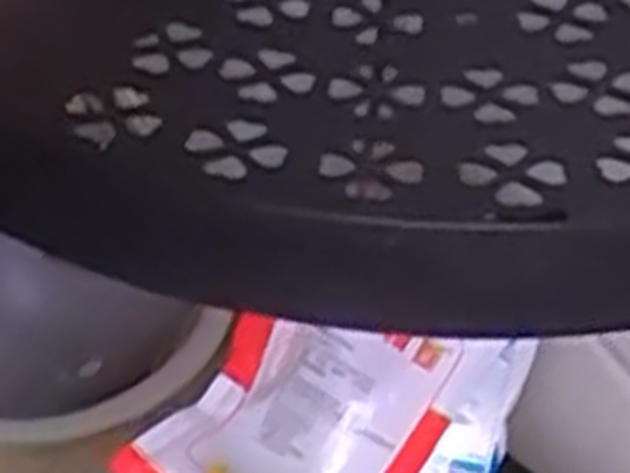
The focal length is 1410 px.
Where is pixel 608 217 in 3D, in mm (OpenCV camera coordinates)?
(75, -5, 373)

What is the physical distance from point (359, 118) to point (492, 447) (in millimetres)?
304

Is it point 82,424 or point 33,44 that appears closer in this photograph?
point 33,44

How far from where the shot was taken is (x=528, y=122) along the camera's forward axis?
1.304 feet

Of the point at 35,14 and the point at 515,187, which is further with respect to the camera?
the point at 35,14

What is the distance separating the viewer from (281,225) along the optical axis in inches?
14.54

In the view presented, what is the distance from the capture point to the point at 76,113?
1.269 feet

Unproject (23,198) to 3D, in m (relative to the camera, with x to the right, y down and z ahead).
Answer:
(-0.084, -0.011, 0.401)

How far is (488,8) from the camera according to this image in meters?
0.44

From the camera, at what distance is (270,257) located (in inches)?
14.91

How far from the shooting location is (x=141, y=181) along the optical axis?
15.01 inches

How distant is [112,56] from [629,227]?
0.15 metres

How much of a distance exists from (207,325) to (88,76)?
61.3cm

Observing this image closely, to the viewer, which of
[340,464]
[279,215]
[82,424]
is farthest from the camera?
[82,424]

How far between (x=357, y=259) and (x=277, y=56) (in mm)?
76

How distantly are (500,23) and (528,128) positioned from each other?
51mm

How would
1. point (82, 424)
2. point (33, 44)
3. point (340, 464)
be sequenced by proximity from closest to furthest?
point (33, 44) < point (340, 464) < point (82, 424)

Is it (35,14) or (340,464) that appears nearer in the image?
(35,14)

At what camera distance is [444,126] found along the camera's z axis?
0.40 m

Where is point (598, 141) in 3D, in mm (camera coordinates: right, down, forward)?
(76, -25, 390)

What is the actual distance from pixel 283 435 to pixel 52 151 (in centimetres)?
28.6

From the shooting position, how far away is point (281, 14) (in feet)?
1.42

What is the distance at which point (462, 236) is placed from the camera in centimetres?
36.5
